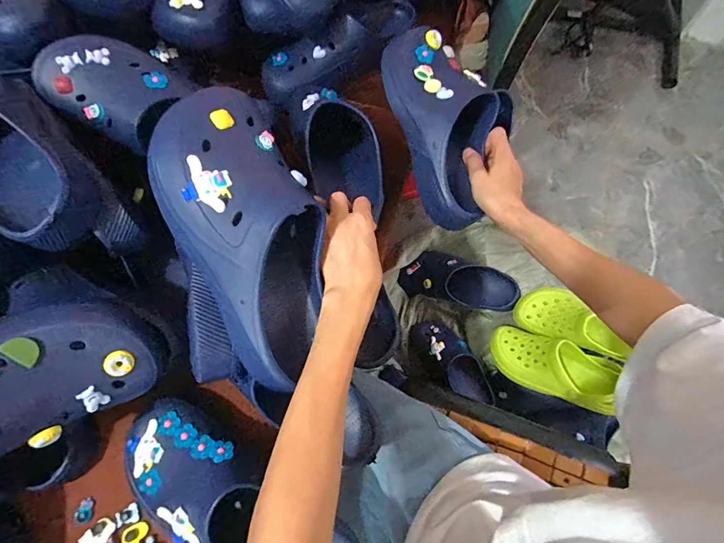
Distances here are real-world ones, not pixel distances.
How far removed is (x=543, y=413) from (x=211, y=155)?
0.90m

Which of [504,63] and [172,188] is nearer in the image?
[172,188]

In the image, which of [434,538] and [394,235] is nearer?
[434,538]

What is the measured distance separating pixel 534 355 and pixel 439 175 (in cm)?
58.1

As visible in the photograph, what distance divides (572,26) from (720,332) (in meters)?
1.64

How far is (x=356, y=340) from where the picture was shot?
0.35 m

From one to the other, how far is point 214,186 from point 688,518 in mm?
427

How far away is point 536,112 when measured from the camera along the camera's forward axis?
4.849 feet

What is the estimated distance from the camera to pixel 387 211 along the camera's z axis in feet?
3.25

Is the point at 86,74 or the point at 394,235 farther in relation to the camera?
the point at 394,235

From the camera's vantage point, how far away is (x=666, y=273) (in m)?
1.23

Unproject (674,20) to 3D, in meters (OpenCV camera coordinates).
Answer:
(1.260, -1.007, 1.562)

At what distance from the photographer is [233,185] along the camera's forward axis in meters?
0.35

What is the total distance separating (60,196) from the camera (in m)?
0.36

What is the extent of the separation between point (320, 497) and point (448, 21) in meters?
0.87

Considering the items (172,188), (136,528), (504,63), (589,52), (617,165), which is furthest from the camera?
(589,52)

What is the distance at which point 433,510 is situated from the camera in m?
0.48

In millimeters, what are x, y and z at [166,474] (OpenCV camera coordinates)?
(-208, 217, 410)

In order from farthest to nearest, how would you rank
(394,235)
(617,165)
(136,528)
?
(617,165) → (394,235) → (136,528)

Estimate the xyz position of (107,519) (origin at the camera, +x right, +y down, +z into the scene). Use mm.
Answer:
(-303, 296, 456)

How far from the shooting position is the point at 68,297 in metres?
0.39

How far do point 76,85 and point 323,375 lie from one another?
1.519 ft

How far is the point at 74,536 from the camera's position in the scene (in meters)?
0.45
